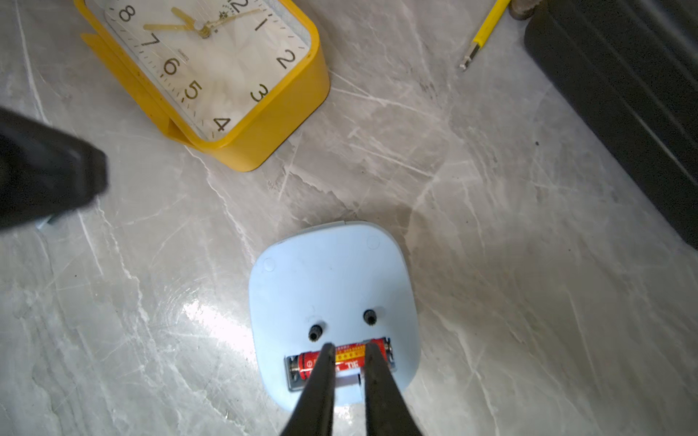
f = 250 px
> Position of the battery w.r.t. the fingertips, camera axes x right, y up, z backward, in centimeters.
(0.1, -1.7, -3.4)
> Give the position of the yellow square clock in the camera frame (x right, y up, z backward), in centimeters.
(-8.2, 9.0, -15.8)
